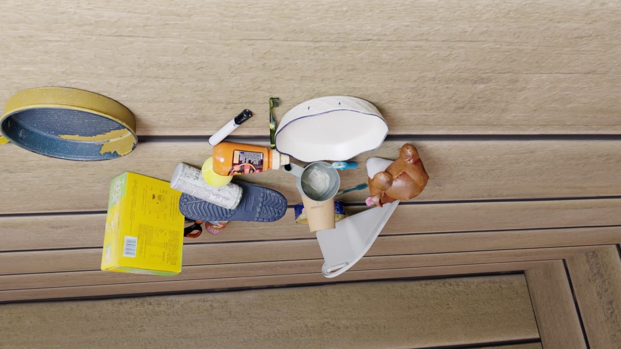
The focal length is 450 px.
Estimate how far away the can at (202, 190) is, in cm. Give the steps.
Edge pixels: (172, 174), (240, 201)
Physical size parallel to the image plane ≈ 15.7 cm
Size in pixels = √((240 - 172)² + (201 - 174)²) = 73 px
Distance from the camera = focal length × physical size / size in pixels = 450 × 15.7 / 73 = 96.8 cm
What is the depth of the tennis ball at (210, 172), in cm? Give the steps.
Edge pixels: (204, 162), (226, 184)
Physical size parallel to the image plane ≈ 6.6 cm
Size in pixels = √((226 - 204)² + (184 - 162)²) = 31 px
Distance from the camera = focal length × physical size / size in pixels = 450 × 6.6 / 31 = 95.8 cm
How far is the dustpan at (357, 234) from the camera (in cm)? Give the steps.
Edge pixels: (318, 243), (399, 201)
Physical size parallel to the image plane ≈ 26.5 cm
Size in pixels = √((399 - 318)² + (243 - 201)²) = 91 px
Distance from the camera = focal length × physical size / size in pixels = 450 × 26.5 / 91 = 131.0 cm
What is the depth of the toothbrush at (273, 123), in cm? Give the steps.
Edge pixels: (274, 97), (273, 149)
Physical size parallel to the image plane ≈ 9.4 cm
Size in pixels = √((274 - 273)² + (149 - 97)²) = 52 px
Distance from the camera = focal length × physical size / size in pixels = 450 × 9.4 / 52 = 81.3 cm
